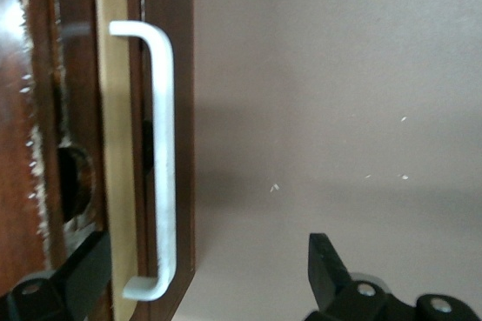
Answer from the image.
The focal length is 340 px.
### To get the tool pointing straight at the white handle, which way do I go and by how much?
1.7 in left / 1.7 in down

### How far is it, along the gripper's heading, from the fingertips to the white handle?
approx. 1.6 in

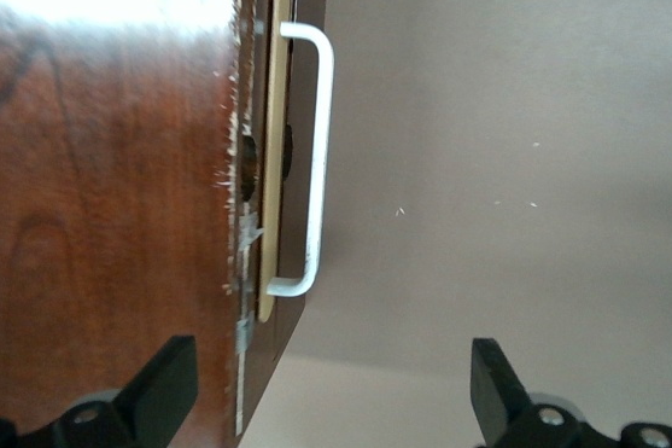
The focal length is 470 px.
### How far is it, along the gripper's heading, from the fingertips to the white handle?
approx. 5.2 in

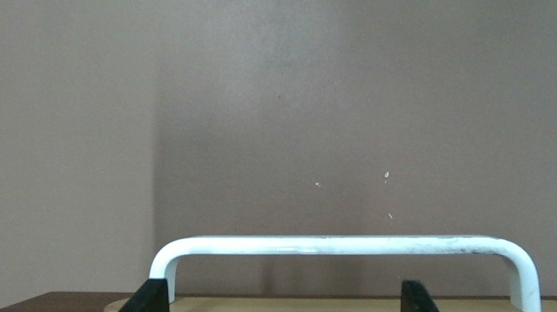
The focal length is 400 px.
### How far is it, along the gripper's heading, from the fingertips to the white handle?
approx. 0.7 in

